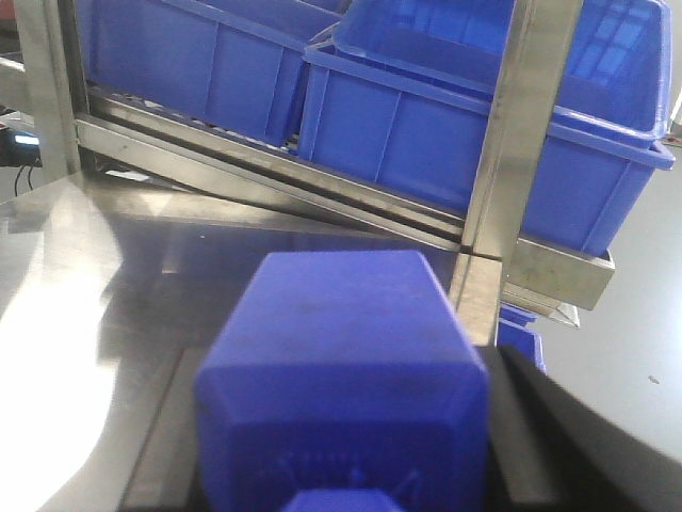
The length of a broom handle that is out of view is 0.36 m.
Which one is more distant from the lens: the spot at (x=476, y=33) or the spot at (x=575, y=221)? spot at (x=476, y=33)
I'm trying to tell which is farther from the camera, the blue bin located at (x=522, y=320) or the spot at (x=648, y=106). blue bin located at (x=522, y=320)
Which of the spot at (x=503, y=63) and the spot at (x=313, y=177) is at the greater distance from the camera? spot at (x=313, y=177)
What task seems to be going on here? Possibly handling storage bins
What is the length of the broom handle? 0.36 m
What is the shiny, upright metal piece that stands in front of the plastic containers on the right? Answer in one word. Post
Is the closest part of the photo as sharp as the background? No, the closest part is blurry while the background is much sharper.
